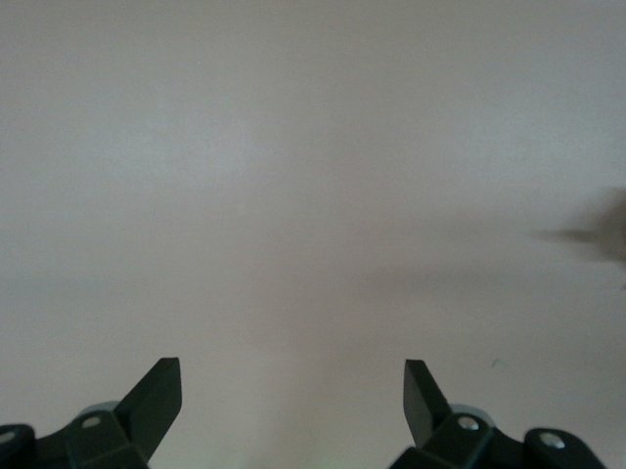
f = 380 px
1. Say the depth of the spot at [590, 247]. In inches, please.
Approximately 23.5 inches.
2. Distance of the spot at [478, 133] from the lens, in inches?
Approximately 22.6 inches.
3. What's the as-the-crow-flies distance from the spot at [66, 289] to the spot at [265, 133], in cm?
Approximately 41.7 centimetres.
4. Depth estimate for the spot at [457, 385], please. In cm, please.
Approximately 63.4 centimetres.
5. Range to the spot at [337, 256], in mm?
Approximately 605 millimetres.
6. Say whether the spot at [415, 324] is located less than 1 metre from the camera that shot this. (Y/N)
Y.
